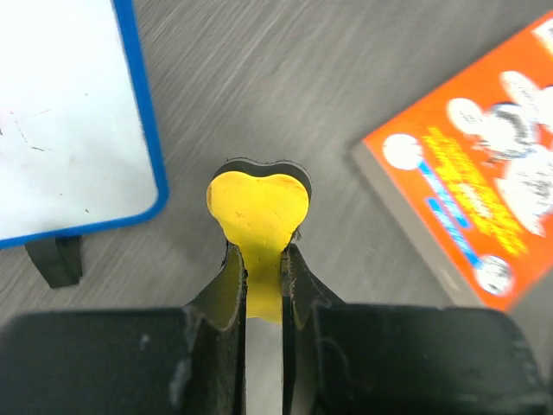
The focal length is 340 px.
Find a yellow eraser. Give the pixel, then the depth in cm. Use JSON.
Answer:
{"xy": [257, 203], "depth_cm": 12.1}

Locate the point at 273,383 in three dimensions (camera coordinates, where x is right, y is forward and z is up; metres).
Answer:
(-0.002, 0.191, -0.099)

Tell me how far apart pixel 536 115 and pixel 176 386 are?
279 millimetres

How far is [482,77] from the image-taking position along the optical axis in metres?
0.224

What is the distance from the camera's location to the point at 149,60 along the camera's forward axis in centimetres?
20.9

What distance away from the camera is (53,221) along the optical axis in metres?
0.164

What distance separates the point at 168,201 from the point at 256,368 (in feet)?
0.354

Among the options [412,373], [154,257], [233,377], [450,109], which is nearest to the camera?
[412,373]

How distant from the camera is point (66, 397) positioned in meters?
0.029

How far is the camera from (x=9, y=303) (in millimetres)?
174

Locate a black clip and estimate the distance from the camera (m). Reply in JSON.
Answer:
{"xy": [56, 259], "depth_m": 0.163}

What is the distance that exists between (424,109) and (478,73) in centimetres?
5.2

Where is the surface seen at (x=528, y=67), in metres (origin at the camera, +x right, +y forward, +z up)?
(0.173, 0.232, 0.098)

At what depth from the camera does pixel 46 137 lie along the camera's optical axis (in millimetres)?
141

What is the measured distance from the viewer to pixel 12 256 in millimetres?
178

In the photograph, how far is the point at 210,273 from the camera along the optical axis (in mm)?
195

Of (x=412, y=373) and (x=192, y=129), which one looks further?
(x=192, y=129)

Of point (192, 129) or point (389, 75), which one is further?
point (389, 75)
